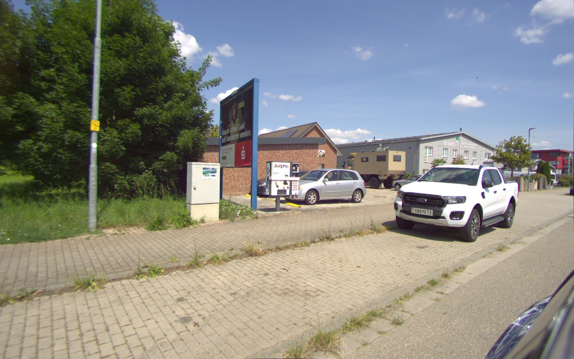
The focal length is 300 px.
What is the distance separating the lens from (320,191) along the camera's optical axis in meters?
12.1

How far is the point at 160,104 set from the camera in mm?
11613

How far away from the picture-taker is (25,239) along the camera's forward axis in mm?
5100

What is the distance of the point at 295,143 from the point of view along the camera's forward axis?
17437mm

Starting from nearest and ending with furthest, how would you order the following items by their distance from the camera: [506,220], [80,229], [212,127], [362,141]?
[80,229] < [506,220] < [212,127] < [362,141]

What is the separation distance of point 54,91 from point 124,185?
4.22 metres

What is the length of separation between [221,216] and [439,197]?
5.48 meters

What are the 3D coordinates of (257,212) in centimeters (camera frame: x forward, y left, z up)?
(866, 75, -102)

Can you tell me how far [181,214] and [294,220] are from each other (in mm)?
2877

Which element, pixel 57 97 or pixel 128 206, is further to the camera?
pixel 57 97

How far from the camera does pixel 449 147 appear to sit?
43975mm

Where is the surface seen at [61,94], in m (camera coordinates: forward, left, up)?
(10.05, 7.53, 2.65)

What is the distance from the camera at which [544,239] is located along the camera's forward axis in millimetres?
7366

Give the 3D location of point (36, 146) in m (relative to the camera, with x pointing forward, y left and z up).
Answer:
(10.35, 8.59, 0.99)

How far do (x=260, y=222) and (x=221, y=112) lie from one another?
6692 mm

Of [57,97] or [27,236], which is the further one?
[57,97]

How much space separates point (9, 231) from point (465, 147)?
52738 mm

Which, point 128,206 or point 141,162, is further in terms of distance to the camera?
point 141,162

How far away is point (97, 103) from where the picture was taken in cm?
1094

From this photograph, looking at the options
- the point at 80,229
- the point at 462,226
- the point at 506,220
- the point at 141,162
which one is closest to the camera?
the point at 80,229

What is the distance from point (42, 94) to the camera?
35.5 ft

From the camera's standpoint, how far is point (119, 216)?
6.62 metres

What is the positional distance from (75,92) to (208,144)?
581 cm
